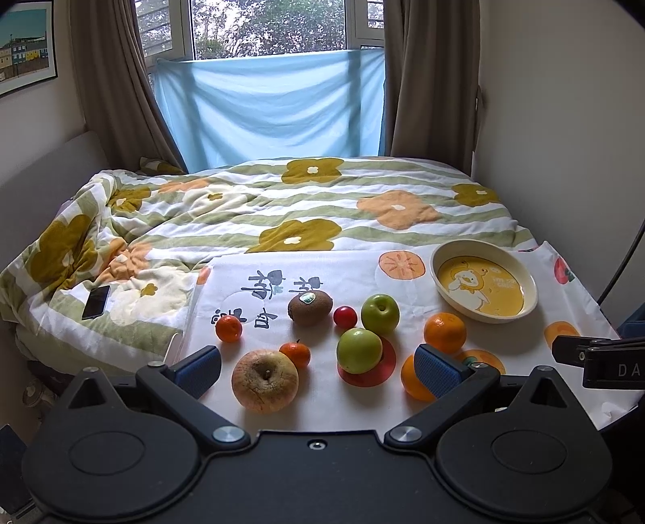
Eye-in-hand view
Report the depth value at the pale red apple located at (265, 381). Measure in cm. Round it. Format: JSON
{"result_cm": 29}
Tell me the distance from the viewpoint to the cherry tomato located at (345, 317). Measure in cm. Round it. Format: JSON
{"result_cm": 40}
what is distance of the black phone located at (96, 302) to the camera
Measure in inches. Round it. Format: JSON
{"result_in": 28}
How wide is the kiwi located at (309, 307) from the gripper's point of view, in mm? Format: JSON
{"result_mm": 60}
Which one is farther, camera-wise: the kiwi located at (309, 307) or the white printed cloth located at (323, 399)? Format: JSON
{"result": "kiwi"}
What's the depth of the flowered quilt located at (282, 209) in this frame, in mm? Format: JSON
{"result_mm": 1048}
